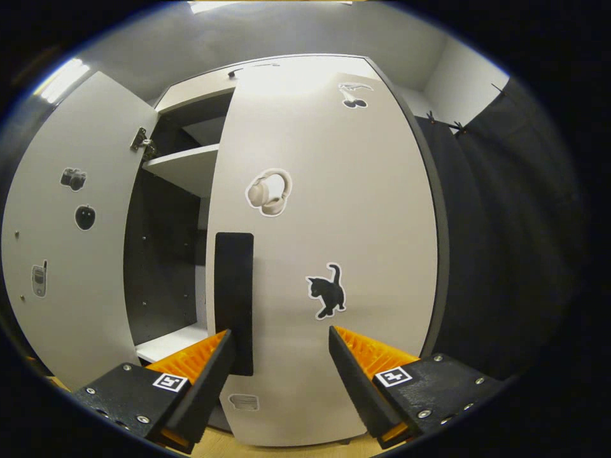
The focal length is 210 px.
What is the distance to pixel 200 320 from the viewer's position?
1.648 feet

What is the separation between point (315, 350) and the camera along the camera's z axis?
0.580ft

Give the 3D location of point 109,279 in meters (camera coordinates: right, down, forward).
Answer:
(-0.324, 0.097, 0.212)

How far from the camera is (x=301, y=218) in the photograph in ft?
0.67

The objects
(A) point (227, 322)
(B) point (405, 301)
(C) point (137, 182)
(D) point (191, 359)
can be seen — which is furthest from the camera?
(C) point (137, 182)

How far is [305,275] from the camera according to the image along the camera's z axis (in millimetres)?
193

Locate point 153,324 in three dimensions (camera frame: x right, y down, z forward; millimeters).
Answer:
(-336, 249, 319)

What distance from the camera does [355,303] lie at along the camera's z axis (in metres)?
0.19

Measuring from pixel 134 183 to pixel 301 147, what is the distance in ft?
1.09

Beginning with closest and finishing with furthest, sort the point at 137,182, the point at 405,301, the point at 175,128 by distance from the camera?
the point at 405,301 → the point at 137,182 → the point at 175,128

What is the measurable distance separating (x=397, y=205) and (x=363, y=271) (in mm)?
87

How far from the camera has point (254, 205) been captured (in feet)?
0.68

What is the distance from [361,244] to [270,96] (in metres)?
0.27

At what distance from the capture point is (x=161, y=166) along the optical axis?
31.9 centimetres

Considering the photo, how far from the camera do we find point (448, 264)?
7.53 inches

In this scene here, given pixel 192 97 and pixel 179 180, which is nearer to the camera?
pixel 192 97

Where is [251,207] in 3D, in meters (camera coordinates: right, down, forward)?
(-0.056, -0.026, 0.207)

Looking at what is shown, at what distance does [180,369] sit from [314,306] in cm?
13.9

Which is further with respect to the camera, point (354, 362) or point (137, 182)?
point (137, 182)

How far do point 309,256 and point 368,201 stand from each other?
89 millimetres

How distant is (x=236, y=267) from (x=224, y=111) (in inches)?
16.19

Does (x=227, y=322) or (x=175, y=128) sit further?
(x=175, y=128)

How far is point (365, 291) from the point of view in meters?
0.19
